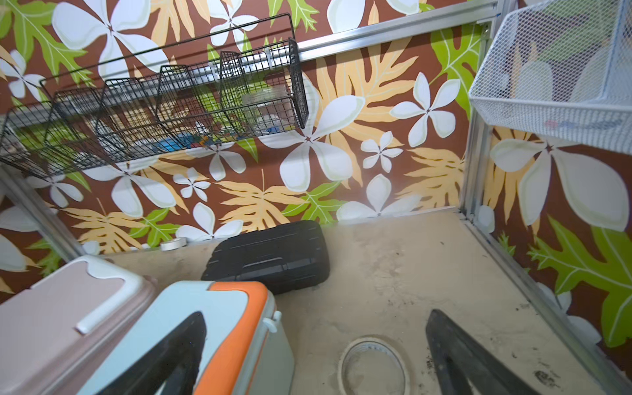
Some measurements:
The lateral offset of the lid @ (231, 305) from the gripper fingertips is 9.3 cm left.
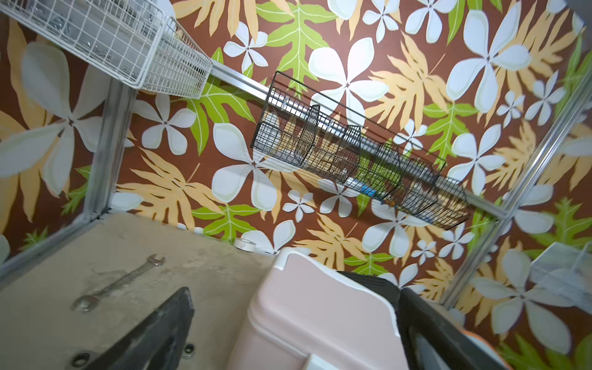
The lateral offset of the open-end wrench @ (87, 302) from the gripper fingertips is 31.0 cm left.
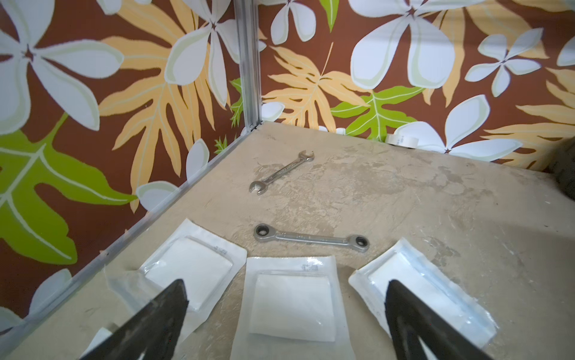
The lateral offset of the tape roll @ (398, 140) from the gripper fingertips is 23.5 cm right.
